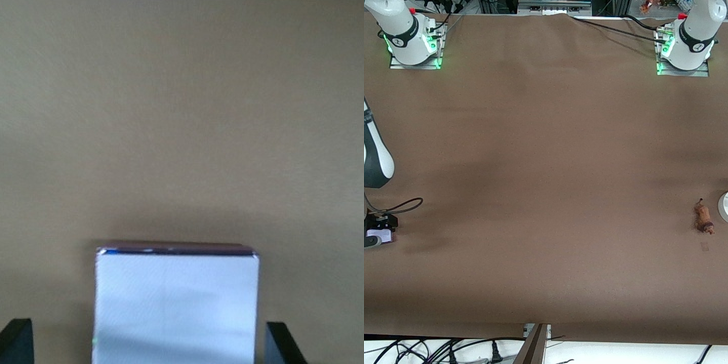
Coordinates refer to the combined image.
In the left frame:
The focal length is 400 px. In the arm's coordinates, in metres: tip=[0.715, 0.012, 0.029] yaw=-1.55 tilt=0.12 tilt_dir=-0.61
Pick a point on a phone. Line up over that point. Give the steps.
Phone: pixel (177, 334)
Spot straight below the gripper: (152, 317)
Gap right in the image ~ 0.011 m
Gap up in the image ~ -0.009 m
Image right, in the arm's axes = (cos(yaw), sin(yaw)) = (cos(-1.55), sin(-1.55)) = (0.021, -1.000)
Image up, in the arm's axes = (-sin(yaw), cos(yaw)) = (1.000, 0.021)
Move = gap right * image right + gap up * image up = 0.011 * (0.021, -1.000) + (-0.009) * (1.000, 0.021) = (-0.009, -0.011) m
Goal = tip + move = (0.715, 0.012) + (-0.009, -0.011) = (0.706, 0.001) m
Length of the move = sqrt((-0.009)**2 + (-0.011)**2) = 0.014 m
Lined up already (within 0.02 m)? 0.014 < 0.02, so yes
